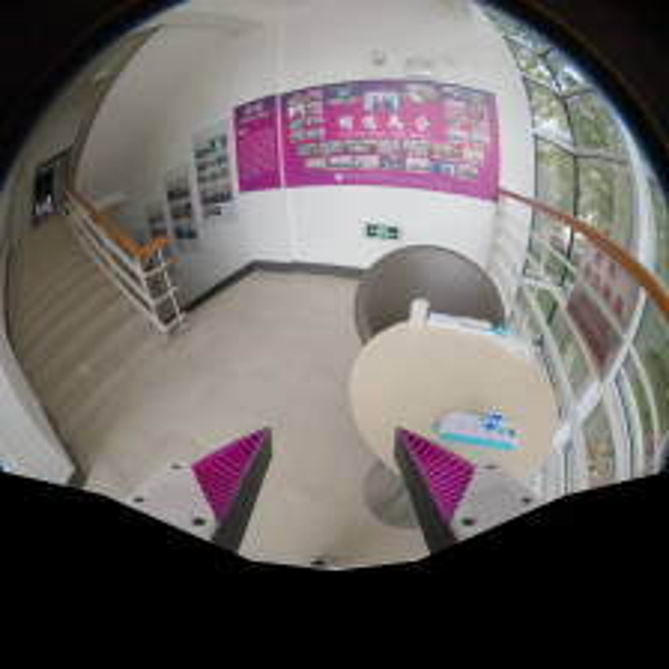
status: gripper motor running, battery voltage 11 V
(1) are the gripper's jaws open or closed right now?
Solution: open
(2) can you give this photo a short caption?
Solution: a gripper's view of a stair landing
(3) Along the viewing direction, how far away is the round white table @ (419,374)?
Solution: 0.64 metres
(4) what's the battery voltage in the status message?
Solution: the battery voltage is 11 V.
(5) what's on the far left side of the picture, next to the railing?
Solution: a staircase
